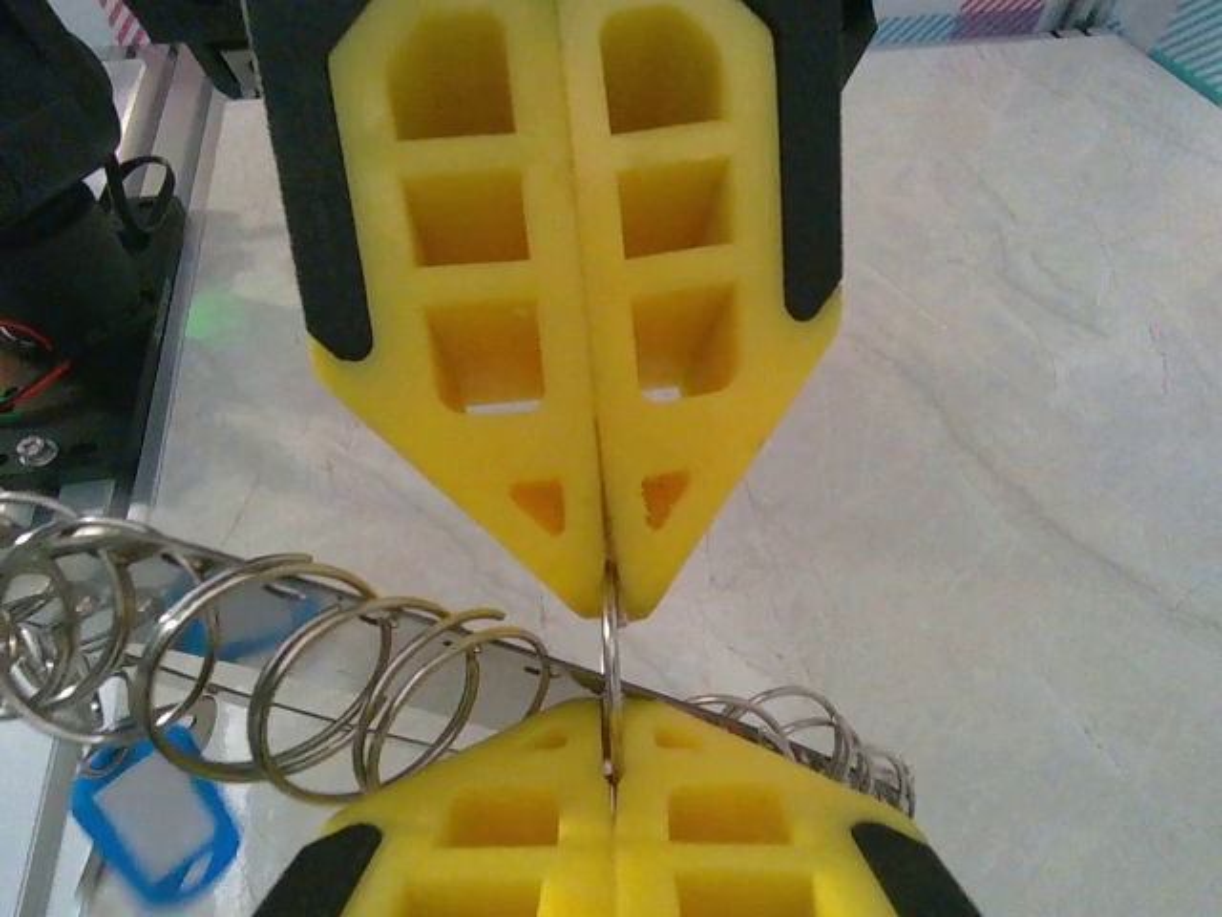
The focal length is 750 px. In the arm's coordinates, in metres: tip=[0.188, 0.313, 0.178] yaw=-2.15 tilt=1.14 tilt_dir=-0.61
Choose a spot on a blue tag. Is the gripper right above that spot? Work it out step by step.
Blue tag: at (155, 826)
Going straight down, the gripper lands: below the image
Offset right in the image ≈ -0.133 m
Offset up in the image ≈ 0.029 m
Image right, in the arm's axes = (cos(yaw), sin(yaw)) = (cos(-2.15), sin(-2.15)) = (-0.547, -0.837)
Image up, in the arm's axes = (-sin(yaw), cos(yaw)) = (0.837, -0.547)
Move = offset right × image right + offset up × image up = -0.133 × (-0.547, -0.837) + 0.029 × (0.837, -0.547) = (0.097, 0.095) m
Target = tip + move = (0.188, 0.313) + (0.097, 0.095) = (0.285, 0.408) m
Distance to move = √(0.097² + 0.095²) = 0.136 m
Lined up (within 0.02 m)? 0.136 ≥ 0.02, so no
